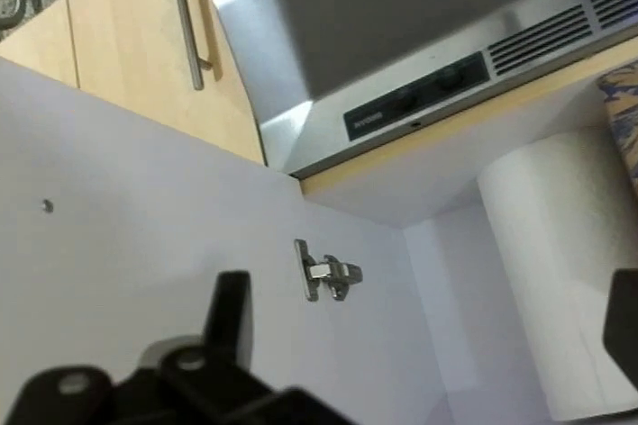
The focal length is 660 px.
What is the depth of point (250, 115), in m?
0.71
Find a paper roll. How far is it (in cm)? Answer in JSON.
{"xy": [568, 221], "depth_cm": 67.3}
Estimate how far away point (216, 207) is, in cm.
53.1
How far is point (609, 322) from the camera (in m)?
0.16
